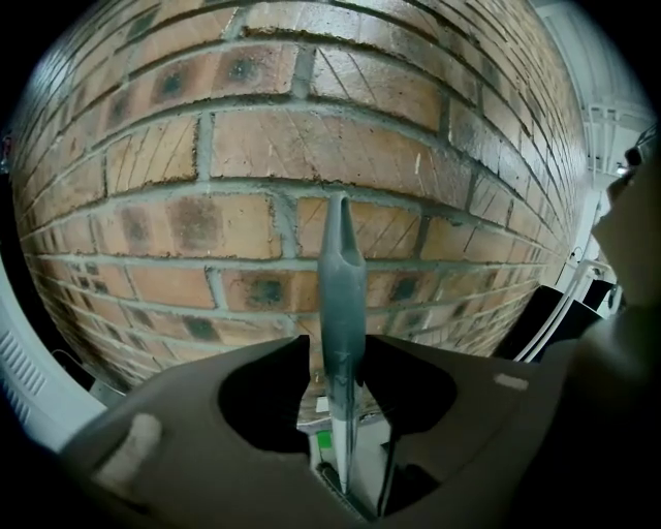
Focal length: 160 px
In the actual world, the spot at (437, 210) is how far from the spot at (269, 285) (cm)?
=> ~17.3 cm
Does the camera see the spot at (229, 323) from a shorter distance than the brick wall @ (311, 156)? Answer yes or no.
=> no
